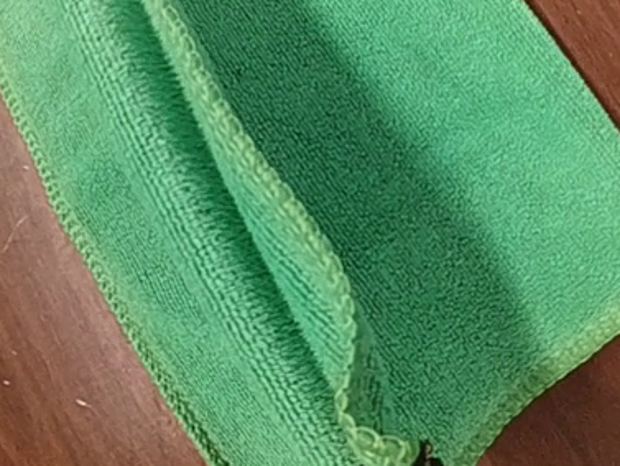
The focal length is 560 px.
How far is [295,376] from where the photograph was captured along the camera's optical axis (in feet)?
0.453

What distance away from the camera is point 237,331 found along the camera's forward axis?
142 mm

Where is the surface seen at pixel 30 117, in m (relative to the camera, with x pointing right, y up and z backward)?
(-0.088, 0.033, -0.157)

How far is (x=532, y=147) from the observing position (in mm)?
137

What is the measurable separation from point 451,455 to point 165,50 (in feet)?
0.436

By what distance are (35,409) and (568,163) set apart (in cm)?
18.1

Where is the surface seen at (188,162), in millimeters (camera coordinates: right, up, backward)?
(-32, 18, -142)

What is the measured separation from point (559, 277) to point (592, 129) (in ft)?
0.135

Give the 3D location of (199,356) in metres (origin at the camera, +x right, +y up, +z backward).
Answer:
(-0.030, -0.034, -0.149)

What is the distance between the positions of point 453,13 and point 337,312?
8.4 centimetres

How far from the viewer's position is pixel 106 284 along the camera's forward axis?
15.5cm

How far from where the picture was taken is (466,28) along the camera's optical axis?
13.8 centimetres

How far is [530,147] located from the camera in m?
0.137

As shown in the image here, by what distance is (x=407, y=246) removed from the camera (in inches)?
5.57

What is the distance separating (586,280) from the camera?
134 millimetres

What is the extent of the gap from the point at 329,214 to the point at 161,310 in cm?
5.3

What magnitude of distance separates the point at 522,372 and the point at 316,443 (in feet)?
0.186

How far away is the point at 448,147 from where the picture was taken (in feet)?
0.459

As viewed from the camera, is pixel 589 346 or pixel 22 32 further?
pixel 22 32

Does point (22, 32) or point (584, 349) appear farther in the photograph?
point (22, 32)
